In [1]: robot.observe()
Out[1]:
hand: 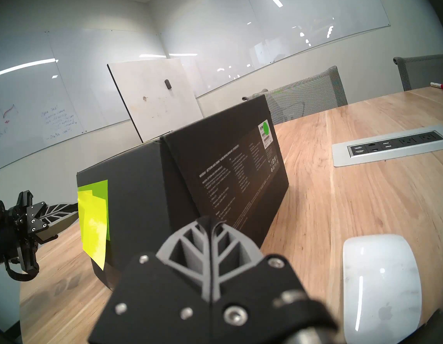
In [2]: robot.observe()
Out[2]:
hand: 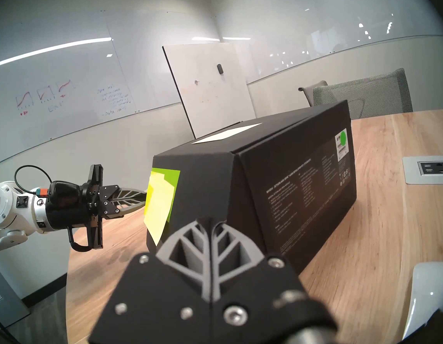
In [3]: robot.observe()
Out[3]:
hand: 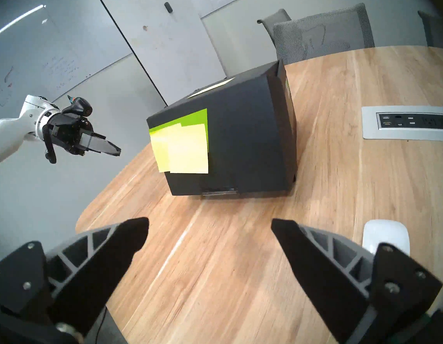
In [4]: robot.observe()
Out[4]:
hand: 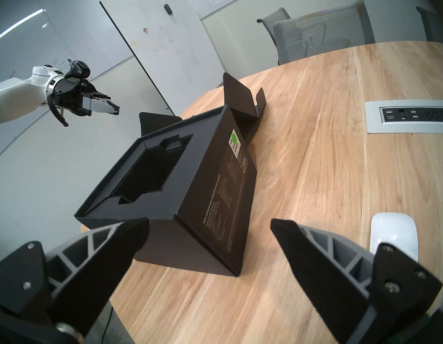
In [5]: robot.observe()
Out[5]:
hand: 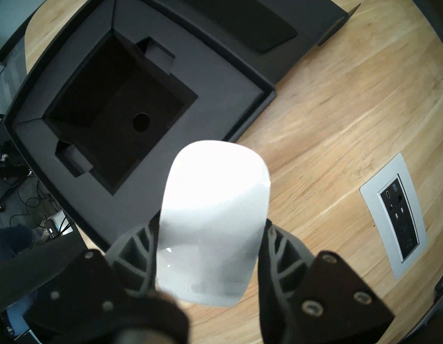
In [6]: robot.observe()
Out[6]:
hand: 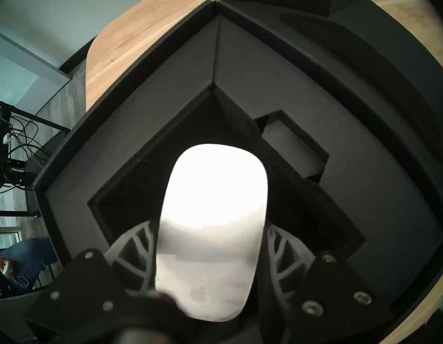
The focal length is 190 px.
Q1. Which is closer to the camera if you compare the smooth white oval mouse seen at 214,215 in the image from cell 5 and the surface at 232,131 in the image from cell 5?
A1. smooth white oval mouse seen at 214,215 in the image from cell 5

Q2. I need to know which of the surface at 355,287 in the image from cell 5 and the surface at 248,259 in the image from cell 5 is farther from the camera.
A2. surface at 248,259 in the image from cell 5

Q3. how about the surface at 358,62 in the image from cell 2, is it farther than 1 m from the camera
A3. yes

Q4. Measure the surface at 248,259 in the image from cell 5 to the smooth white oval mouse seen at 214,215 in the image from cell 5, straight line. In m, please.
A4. 0.03

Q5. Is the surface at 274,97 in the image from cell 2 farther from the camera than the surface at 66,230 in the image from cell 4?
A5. yes

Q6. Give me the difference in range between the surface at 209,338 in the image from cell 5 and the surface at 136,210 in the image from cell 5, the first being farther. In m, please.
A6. 0.16

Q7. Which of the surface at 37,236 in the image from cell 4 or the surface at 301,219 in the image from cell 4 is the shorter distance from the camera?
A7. surface at 301,219 in the image from cell 4

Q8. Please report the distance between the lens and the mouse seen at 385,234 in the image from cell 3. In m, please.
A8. 0.20

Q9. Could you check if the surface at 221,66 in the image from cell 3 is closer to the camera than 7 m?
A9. yes

